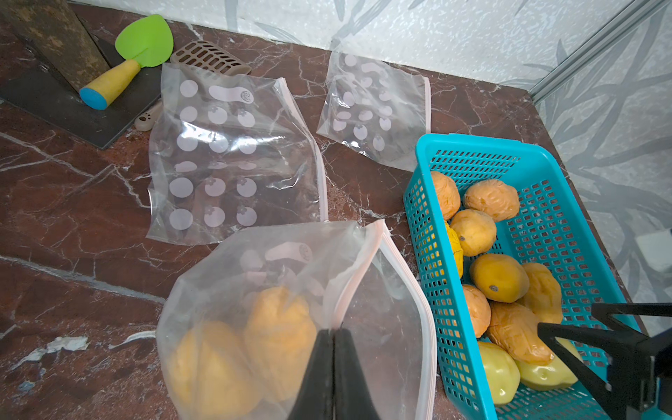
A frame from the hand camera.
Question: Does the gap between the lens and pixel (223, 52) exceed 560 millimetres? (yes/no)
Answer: no

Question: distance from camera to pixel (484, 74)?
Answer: 614 millimetres

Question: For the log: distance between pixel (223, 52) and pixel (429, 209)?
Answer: 407 millimetres

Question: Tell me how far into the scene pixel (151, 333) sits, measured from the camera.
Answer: 249 millimetres

